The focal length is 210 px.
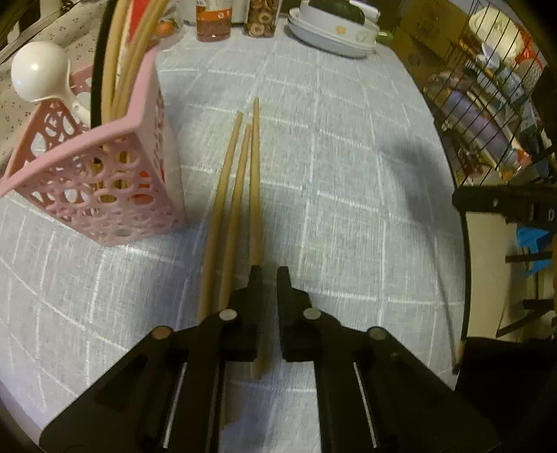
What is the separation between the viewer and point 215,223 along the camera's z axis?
5.57 inches

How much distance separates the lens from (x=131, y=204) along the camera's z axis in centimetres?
8.8

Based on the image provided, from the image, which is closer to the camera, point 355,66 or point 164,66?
point 164,66

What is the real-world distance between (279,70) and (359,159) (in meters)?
0.155

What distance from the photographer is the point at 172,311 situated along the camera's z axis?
0.389 feet

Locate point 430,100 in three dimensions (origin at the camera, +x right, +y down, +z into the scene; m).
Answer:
(0.406, -0.300, 0.358)

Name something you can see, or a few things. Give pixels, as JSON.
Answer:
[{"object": "white spoon", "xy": [37, 75]}]

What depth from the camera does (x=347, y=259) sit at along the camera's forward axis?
147 millimetres

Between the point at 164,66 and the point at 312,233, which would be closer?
the point at 312,233

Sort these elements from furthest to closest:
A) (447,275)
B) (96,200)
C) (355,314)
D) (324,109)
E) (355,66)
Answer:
(355,66), (324,109), (447,275), (355,314), (96,200)

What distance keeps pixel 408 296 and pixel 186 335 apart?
16.6 cm

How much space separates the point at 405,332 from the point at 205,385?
161mm

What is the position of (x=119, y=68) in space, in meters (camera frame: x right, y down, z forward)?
(-0.073, -0.074, 0.065)

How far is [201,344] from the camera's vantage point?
64 millimetres

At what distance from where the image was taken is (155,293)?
120 mm

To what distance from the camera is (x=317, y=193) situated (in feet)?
0.536

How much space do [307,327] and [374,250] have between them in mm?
105

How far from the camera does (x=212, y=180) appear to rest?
0.155 metres
